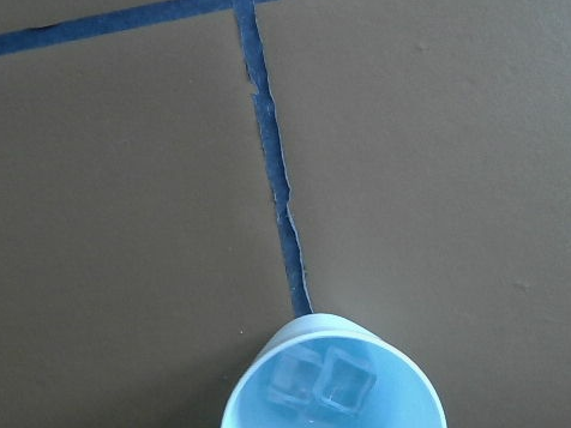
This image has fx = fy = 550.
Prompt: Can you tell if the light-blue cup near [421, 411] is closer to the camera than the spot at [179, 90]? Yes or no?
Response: Yes.

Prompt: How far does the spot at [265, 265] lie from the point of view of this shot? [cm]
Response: I'd say 26.8cm.

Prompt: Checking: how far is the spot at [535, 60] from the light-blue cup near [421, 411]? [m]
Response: Just about 0.173m.

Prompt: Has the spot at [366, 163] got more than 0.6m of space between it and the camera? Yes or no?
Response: No.

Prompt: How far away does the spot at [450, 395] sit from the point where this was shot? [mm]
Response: Its depth is about 268mm.

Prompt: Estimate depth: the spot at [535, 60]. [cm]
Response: Roughly 26.4cm from the viewpoint.

